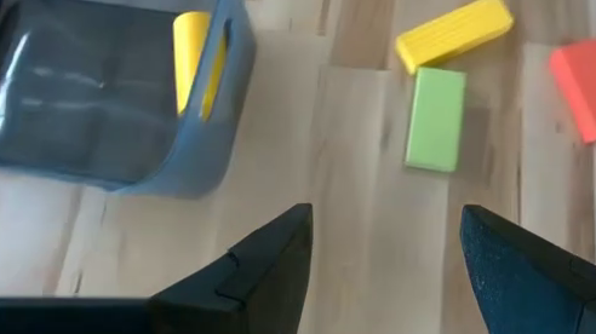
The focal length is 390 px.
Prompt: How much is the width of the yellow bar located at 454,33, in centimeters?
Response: 2.7 cm

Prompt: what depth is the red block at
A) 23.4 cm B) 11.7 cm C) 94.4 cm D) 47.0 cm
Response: A) 23.4 cm

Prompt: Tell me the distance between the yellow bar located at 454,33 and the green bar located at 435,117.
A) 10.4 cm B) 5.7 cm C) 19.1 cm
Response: B) 5.7 cm

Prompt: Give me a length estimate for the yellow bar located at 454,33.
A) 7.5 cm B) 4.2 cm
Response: A) 7.5 cm

